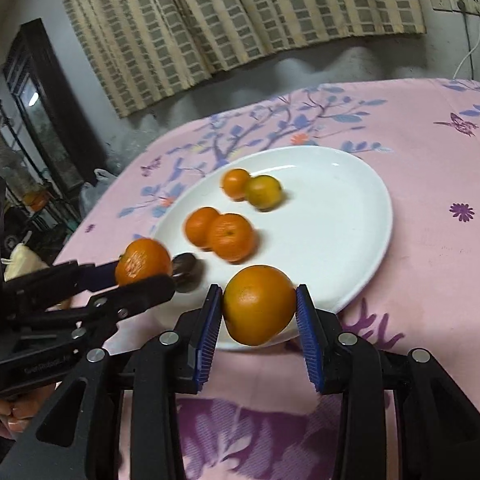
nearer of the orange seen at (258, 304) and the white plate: The orange
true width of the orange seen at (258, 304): 0.037 meters
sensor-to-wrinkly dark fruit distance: 0.231 meters
